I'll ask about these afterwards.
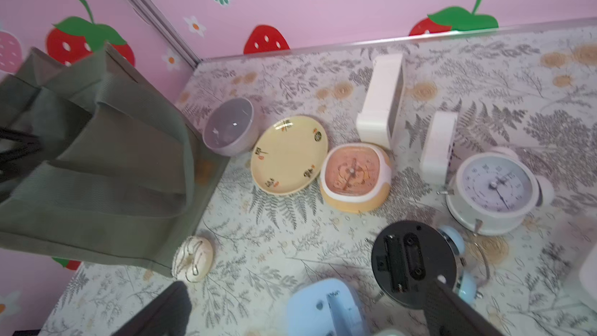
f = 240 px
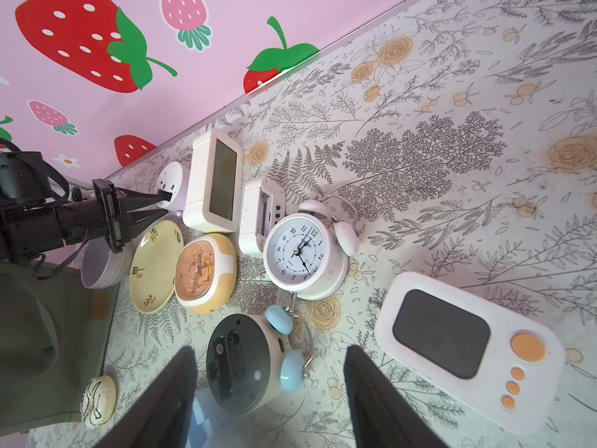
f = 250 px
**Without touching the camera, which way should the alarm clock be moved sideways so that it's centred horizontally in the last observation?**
Right.

